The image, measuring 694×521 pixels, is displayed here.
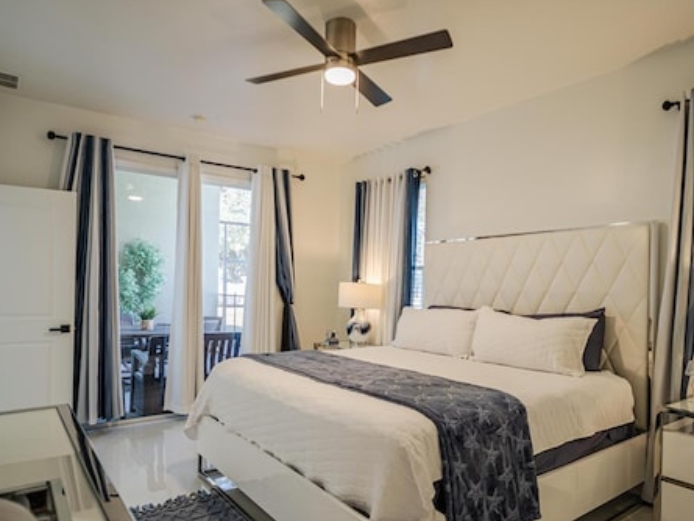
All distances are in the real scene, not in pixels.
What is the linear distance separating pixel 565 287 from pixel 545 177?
90 centimetres

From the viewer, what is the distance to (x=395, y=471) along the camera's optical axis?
5.38 ft

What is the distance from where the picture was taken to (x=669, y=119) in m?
2.89

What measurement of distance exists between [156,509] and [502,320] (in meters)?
2.53

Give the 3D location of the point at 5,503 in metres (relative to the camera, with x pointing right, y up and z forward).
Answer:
(-0.59, -0.42, 0.77)

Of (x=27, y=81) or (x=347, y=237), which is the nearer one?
(x=27, y=81)

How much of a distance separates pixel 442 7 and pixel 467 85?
101 centimetres

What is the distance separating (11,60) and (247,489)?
10.7ft

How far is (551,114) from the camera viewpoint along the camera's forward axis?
3528mm

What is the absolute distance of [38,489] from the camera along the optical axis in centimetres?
105

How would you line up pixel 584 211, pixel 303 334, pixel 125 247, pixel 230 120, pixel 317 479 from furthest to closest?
pixel 125 247
pixel 303 334
pixel 230 120
pixel 584 211
pixel 317 479

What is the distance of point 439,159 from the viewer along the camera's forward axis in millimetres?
4451

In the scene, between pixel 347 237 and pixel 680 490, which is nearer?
pixel 680 490

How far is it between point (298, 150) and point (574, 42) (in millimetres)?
3192

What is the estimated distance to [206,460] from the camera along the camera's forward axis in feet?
9.80

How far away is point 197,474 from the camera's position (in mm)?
3073

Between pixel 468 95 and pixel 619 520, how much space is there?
3081mm

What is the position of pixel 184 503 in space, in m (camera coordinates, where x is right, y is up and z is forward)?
(-0.97, -1.45, 2.65)

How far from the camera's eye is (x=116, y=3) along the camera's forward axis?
258 cm

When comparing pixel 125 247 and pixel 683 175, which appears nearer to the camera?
pixel 683 175

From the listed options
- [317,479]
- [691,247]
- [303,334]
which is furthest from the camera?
[303,334]

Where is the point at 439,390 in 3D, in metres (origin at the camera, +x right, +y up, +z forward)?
(0.46, -0.65, 2.21)

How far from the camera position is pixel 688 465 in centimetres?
224
